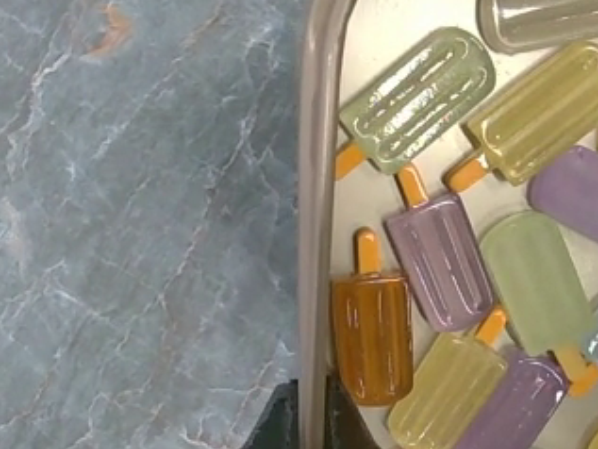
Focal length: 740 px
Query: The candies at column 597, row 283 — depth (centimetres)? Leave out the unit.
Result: 14.6
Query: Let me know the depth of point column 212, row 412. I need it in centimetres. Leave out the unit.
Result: 24.7
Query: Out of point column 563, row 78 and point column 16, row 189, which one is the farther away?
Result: point column 16, row 189
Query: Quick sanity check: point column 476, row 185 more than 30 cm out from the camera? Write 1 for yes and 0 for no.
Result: 0
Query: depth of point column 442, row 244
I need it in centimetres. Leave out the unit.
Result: 14.5
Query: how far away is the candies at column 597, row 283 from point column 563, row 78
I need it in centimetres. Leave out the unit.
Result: 4.1
